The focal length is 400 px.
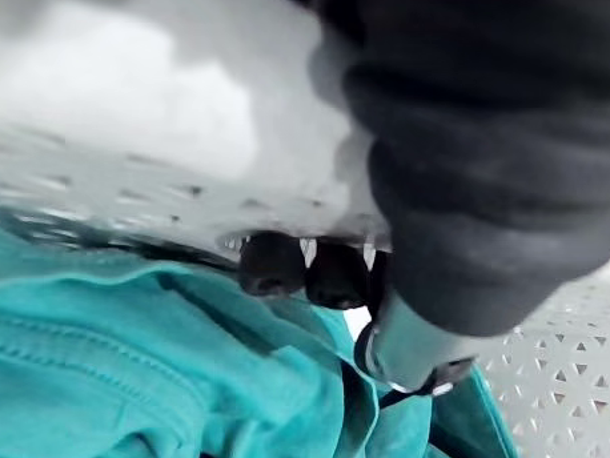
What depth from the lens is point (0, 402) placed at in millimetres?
94

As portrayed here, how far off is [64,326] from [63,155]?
5.3 cm

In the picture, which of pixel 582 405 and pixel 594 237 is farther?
pixel 582 405

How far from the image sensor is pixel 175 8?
0.188ft

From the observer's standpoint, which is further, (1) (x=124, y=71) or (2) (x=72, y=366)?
(2) (x=72, y=366)

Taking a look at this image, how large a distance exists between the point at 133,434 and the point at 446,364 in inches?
3.31

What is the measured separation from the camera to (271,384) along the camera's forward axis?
12.3 centimetres

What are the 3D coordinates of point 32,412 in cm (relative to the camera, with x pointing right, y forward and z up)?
(-6.3, 9.5, -4.3)

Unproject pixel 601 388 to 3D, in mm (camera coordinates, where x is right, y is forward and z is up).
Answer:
(138, 173, -74)

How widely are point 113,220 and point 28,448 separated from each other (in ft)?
0.184

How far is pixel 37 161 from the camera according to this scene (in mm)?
74

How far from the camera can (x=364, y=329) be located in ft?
0.333

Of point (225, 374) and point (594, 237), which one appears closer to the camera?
point (594, 237)

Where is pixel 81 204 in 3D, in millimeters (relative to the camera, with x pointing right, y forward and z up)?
(-49, 95, 5)

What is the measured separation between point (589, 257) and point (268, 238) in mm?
66

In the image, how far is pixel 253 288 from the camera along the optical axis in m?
0.096

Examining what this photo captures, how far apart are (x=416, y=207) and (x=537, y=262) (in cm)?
1.9

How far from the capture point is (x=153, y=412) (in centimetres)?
10.5

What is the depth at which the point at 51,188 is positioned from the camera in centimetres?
8.8

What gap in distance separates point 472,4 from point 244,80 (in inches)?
1.27

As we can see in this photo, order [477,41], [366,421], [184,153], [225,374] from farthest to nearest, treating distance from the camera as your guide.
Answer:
[366,421] > [225,374] > [184,153] > [477,41]

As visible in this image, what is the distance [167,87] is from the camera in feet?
0.197

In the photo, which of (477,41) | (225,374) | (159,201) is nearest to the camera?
(477,41)
